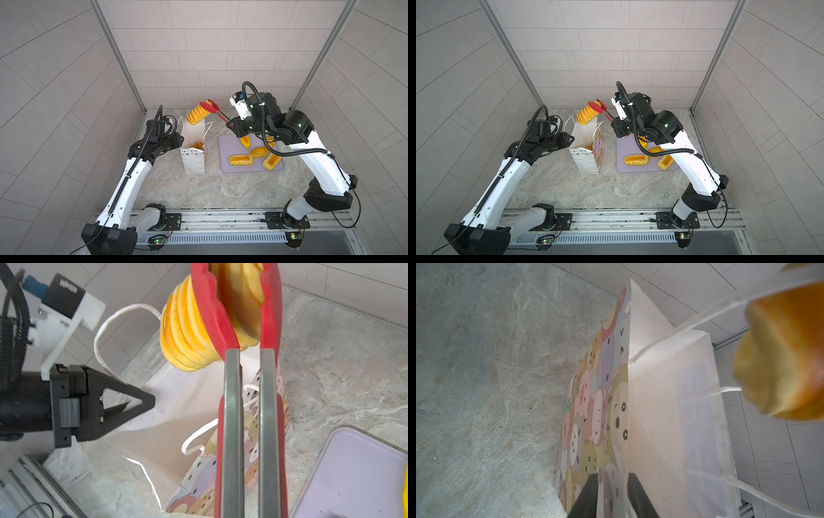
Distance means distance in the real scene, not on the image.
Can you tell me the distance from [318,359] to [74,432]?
488 millimetres

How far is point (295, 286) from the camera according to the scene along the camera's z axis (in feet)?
2.256

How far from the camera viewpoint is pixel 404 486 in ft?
1.179

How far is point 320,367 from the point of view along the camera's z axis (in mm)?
543

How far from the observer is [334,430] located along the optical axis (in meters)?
0.461

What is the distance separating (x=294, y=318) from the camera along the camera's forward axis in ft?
2.063

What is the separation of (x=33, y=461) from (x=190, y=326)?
0.722m

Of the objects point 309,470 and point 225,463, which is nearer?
point 225,463

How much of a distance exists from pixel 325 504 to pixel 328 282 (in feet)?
1.620

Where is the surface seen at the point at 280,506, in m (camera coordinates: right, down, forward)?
(0.024, 0.034, 0.074)

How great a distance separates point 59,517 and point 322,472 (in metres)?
0.567

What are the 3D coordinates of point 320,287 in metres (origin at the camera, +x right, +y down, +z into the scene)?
(0.304, -0.252, 0.630)

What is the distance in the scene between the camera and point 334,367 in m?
0.530

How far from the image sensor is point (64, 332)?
293 millimetres

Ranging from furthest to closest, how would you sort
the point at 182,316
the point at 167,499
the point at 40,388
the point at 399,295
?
the point at 399,295 > the point at 40,388 > the point at 167,499 > the point at 182,316

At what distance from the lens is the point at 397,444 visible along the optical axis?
0.417m

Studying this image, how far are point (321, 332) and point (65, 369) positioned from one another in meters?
0.523

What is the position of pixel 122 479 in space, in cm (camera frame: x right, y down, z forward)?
(-17.4, 18.7, 59.7)

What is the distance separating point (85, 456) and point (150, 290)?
0.447m

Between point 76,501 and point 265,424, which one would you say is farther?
point 76,501

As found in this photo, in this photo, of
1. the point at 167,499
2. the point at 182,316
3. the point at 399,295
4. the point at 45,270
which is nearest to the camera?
the point at 182,316

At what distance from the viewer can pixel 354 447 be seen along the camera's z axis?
44.0cm

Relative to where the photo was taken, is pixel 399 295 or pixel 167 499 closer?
pixel 167 499
